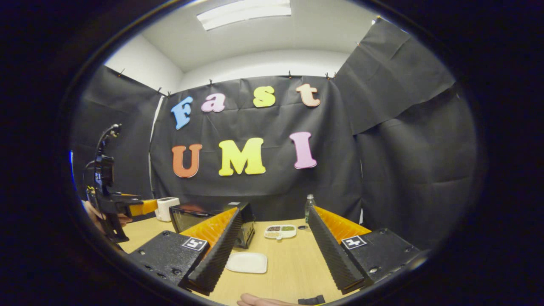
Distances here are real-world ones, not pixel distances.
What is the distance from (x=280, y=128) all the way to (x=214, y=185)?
72.3 centimetres

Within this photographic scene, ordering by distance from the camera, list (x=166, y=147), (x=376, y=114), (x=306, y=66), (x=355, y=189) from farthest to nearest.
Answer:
1. (x=306, y=66)
2. (x=166, y=147)
3. (x=355, y=189)
4. (x=376, y=114)

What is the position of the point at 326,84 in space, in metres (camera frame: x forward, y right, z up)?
(1.102, 0.529, 0.796)

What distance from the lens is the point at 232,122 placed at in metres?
1.068

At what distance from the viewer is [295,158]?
97.6 centimetres

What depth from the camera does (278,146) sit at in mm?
1019

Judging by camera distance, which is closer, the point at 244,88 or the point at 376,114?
the point at 376,114

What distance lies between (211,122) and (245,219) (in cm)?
93.7

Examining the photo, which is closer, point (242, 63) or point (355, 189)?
point (355, 189)

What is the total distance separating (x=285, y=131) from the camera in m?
1.040

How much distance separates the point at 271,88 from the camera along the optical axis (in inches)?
44.98

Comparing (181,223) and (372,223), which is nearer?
(181,223)

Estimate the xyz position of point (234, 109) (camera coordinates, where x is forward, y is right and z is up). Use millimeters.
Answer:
(1094, -340, 462)

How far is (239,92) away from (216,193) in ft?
3.359

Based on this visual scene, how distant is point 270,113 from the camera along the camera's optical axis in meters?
1.089

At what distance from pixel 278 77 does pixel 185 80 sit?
1.662 meters

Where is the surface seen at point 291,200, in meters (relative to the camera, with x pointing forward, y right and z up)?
(0.918, 0.129, -0.366)

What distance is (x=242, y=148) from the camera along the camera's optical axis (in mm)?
1026

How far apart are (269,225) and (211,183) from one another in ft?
1.846

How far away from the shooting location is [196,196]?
3.027 ft

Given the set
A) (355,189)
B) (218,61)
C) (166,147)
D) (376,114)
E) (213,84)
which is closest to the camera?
(376,114)

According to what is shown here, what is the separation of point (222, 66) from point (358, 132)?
206.8 cm

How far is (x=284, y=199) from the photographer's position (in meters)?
0.921
